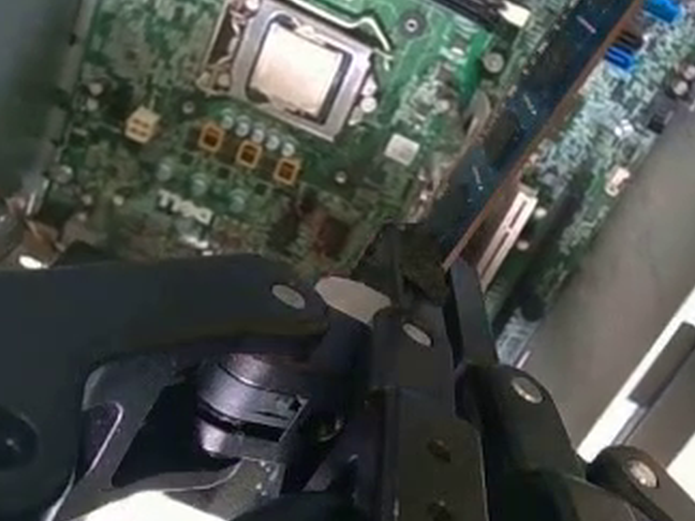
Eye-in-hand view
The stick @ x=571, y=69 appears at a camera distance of 14.6 cm.
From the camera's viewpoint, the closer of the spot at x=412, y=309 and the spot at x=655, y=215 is the spot at x=412, y=309.
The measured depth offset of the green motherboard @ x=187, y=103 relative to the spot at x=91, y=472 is 30.1 cm.
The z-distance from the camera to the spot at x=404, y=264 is 14.6 cm.
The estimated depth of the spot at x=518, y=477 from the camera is 10.1 cm.
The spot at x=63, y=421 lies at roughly 7.5 cm from the camera.
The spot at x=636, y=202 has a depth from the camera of 37.4 cm.
